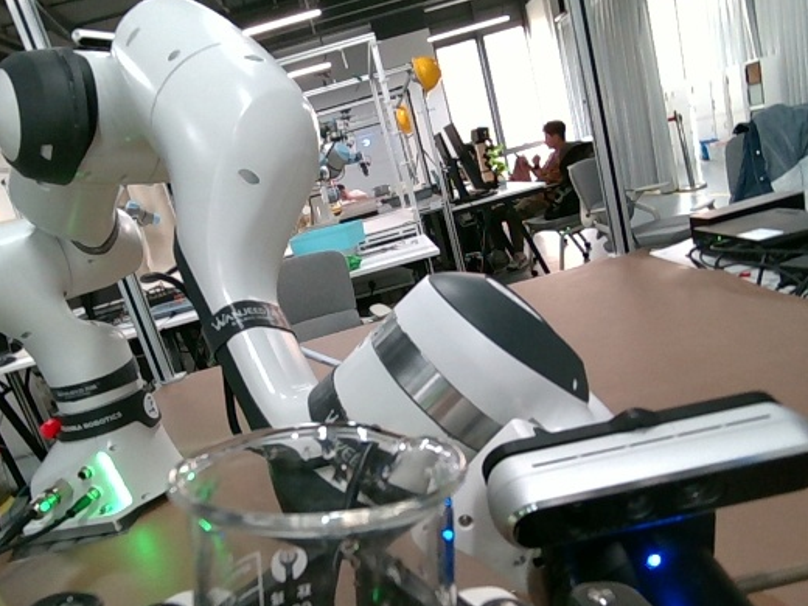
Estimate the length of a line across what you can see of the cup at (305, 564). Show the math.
Physical size ≈ 4.6 cm
Endpoints: (196, 564), (452, 564)
Apparent size = 452 - 196 = 256 px
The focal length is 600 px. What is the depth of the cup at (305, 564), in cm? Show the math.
Distance from the camera = focal length × physical size / apparent size = 600 × 4.6 / 256 = 10.8 cm
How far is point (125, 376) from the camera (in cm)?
77.5
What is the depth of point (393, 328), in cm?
30.6
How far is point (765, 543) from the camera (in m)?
0.452
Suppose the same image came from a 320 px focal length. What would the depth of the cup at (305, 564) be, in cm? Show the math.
Distance from the camera = focal length × physical size / apparent size = 320 × 4.6 / 256 = 5.8 cm
